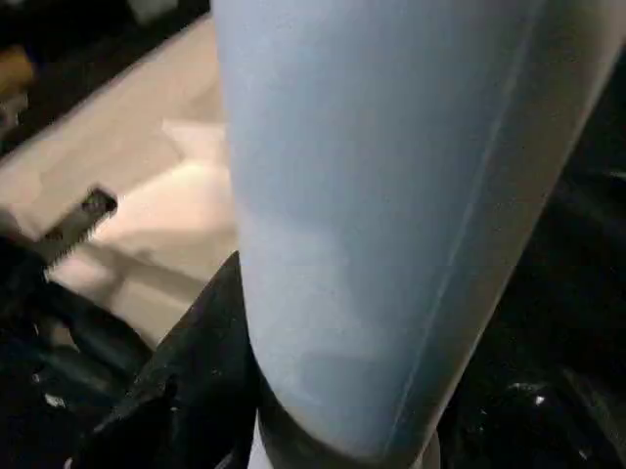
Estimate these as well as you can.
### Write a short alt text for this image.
Blurry close-up of a pale tube-like object among dark gripper parts

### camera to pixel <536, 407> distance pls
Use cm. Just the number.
6.1

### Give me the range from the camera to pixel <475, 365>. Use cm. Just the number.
6.7

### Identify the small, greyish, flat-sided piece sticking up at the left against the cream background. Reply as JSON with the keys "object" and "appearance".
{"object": "unclear, possibly a metal tool or bracket part", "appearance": "narrow grey strip with a darker tip, angled up to the right"}

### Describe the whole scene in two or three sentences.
A large, smooth, pale bluish-white object, shaped like a tube or tapered cylinder, fills the middle of the view, with dark gripper-like parts around its lower end. Behind it on the left is a blurry cream-coloured surface, with dark objects and a small metallic piece in front of it. The right side is mostly in deep shadow.

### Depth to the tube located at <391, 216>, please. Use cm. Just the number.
4.6

